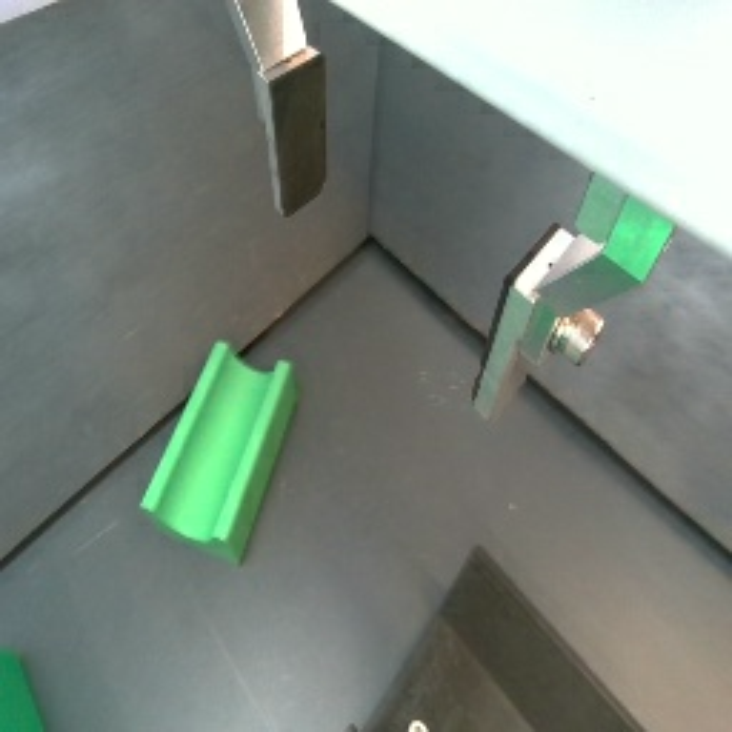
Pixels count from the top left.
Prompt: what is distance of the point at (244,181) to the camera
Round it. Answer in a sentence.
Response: I'd say 35 centimeters.

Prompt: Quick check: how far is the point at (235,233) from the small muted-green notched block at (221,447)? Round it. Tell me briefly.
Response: Around 13 centimeters.

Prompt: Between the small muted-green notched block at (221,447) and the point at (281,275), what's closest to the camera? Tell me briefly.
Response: The small muted-green notched block at (221,447), I think.

